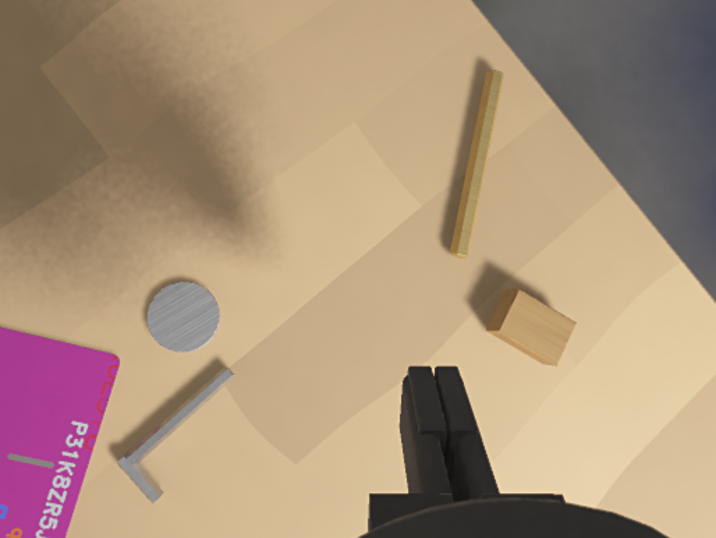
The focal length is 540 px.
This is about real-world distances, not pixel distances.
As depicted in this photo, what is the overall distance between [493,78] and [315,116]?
7.6 centimetres

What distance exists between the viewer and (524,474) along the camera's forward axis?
21.9cm

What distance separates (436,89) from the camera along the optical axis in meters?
0.228

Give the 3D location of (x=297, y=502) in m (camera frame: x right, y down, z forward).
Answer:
(-0.022, 0.086, 0.203)

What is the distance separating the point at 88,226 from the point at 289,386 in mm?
95

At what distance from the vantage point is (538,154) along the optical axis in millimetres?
233

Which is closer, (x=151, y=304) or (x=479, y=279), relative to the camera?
(x=151, y=304)

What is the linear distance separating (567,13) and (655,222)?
550mm

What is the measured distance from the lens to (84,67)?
0.204 m

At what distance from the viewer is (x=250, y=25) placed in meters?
0.216

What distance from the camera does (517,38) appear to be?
1.292 metres

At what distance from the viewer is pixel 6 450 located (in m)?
0.187

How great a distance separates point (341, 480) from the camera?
207 millimetres

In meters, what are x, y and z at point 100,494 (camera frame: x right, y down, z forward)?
(-0.090, 0.079, 0.192)

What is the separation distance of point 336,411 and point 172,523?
69 millimetres

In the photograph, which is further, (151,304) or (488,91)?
(488,91)

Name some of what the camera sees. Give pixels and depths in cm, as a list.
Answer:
- hex key (166, 431): 19.3 cm
- card (3, 459): 18.7 cm
- block (531, 326): 21.3 cm
- coin (183, 317): 20.0 cm
